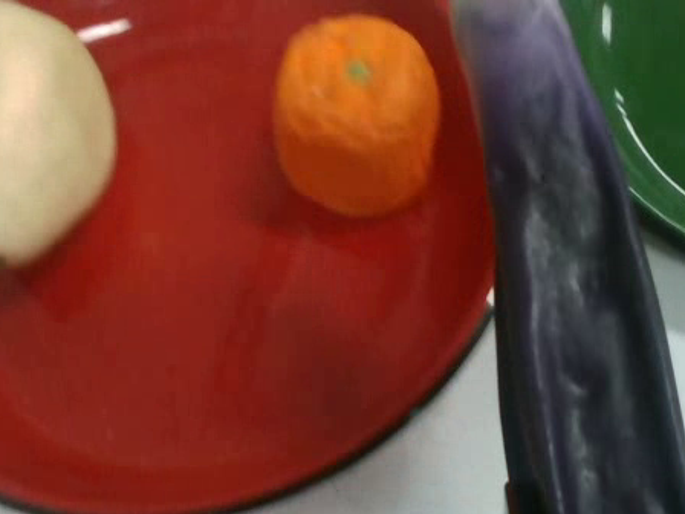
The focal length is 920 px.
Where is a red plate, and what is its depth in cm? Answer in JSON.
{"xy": [222, 337], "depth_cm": 33.6}
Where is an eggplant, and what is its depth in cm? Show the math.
Pixel: (592, 424)
Edges: (498, 353), (662, 320)
Apparent span = sqrt((662 - 498)^2 + (353 - 320)^2) = 167 px
Real span: about 3.0 cm
Distance = focal length * real span / apparent span = 920 * 3.0 / 167 = 16.5 cm
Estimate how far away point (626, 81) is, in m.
0.362
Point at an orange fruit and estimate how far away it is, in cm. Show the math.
Pixel: (358, 100)
Edges: (274, 116), (439, 116)
Apparent span = 439 - 274 = 165 px
Real span: about 5.7 cm
Distance = focal length * real span / apparent span = 920 * 5.7 / 165 = 31.8 cm
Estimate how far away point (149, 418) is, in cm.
32.7
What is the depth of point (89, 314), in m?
0.341
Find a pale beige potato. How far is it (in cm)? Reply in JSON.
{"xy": [42, 118], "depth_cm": 30.8}
